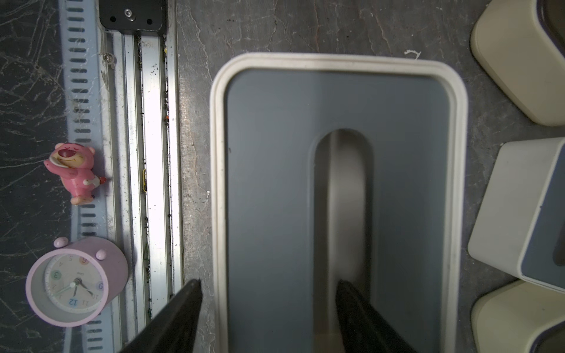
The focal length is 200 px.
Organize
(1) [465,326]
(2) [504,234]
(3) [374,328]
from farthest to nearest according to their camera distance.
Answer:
(1) [465,326], (2) [504,234], (3) [374,328]

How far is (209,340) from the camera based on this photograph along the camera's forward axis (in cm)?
27.6

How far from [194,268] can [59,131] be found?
225mm

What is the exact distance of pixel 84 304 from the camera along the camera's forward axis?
227 mm

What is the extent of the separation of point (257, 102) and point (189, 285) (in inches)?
3.15

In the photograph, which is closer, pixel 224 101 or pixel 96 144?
pixel 224 101

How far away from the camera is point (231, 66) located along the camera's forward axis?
85 mm

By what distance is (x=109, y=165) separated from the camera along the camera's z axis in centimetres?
24.4

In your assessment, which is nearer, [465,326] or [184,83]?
[184,83]

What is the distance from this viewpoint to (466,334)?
32.0 cm

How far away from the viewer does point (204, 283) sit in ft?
0.88

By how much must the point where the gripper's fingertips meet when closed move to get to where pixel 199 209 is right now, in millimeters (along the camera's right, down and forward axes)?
(-98, -11, 167)

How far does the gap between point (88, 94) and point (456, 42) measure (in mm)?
495

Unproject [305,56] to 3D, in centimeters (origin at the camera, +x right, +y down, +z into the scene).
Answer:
(1.4, -4.9, 8.6)

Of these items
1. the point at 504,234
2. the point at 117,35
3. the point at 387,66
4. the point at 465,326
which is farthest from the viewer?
the point at 465,326

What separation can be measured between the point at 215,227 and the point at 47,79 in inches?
12.02

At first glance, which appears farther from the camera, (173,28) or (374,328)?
(173,28)

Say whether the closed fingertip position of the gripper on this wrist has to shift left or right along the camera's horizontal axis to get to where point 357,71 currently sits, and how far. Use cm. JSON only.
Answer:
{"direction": "right", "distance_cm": 3.7}

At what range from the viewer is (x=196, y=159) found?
258mm

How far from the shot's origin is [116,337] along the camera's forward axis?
0.855ft

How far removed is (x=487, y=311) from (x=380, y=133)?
398 mm

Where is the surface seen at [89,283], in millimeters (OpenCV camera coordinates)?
(-211, 115, 228)

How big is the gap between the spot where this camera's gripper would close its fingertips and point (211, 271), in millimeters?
205

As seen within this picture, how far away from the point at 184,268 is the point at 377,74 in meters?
0.29

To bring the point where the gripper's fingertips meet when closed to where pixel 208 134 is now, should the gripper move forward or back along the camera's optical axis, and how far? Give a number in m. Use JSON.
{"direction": "forward", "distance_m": 0.162}

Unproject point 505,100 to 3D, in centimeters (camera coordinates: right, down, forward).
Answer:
(35.0, -10.8, 29.8)

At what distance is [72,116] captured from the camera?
23.7 cm
